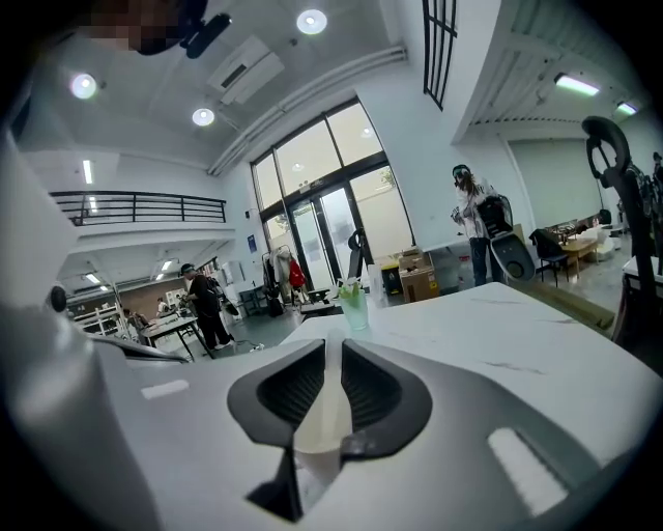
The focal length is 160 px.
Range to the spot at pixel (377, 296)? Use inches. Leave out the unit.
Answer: 110.4
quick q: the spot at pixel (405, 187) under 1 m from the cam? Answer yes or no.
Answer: no
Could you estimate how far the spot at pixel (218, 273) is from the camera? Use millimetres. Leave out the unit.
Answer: 4231
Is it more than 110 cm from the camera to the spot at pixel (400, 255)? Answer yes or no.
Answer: yes
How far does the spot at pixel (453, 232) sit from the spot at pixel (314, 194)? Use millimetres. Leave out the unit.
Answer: 2925
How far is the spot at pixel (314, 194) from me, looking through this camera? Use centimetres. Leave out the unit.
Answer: 342.7
